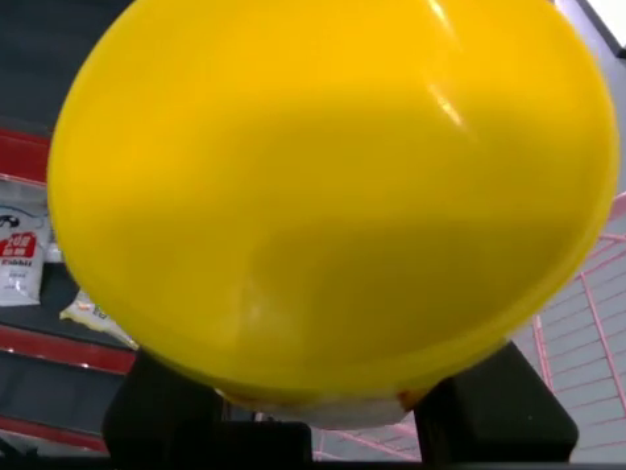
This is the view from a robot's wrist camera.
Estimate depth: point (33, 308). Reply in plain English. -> The camera is 0.638 metres from point (33, 308).
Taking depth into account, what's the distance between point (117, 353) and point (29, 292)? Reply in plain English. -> Looks like 0.171 metres.
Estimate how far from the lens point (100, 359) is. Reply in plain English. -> Point (100, 359) sits about 0.642 metres away.
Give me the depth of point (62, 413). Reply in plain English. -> The camera is 0.927 metres from point (62, 413).
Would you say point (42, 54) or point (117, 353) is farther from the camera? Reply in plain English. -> Point (117, 353), I'd say.
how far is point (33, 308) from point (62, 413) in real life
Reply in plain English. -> Best guess: 0.429 metres.
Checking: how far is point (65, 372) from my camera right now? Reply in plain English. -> Around 0.970 metres.
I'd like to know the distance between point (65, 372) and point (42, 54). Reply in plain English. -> The distance is about 0.849 metres.
